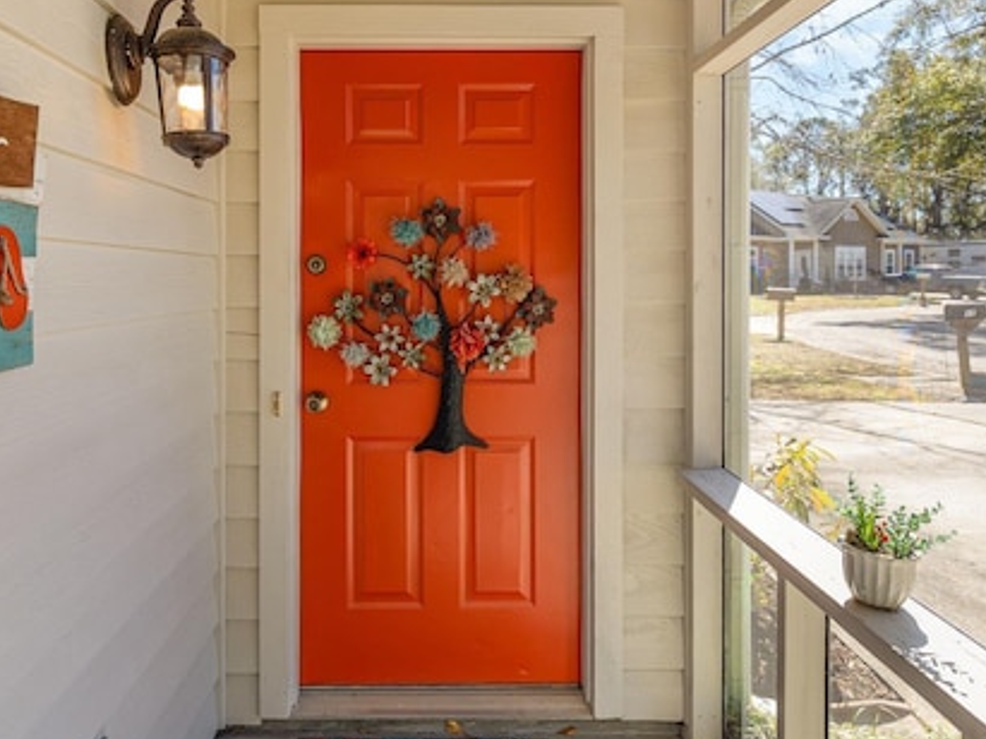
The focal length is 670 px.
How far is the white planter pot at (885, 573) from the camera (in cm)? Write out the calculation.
Endpoints: (842, 560), (916, 577)
Real size ≈ 13.0 cm
Size in the image = sqrt((916 - 842)^2 + (577 - 560)^2) = 76 px
Distance = focal length * real size / size in the image = 670 * 13.0 / 76 = 114.6 cm
